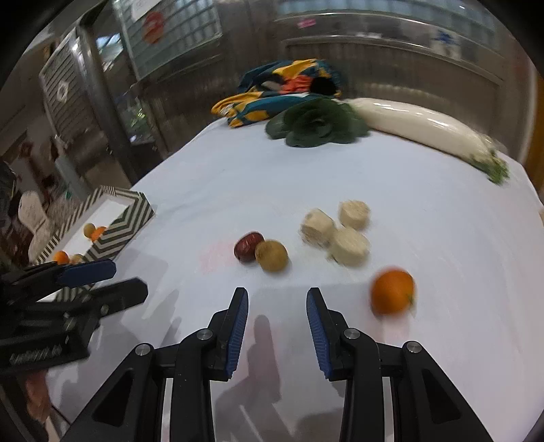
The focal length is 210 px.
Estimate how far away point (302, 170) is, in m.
0.26
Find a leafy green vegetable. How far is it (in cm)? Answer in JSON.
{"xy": [312, 123], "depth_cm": 30.9}
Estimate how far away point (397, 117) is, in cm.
26.8
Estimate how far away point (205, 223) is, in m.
0.22
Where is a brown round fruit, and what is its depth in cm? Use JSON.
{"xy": [244, 249], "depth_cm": 16.6}
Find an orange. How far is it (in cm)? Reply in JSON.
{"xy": [393, 287], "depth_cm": 11.0}
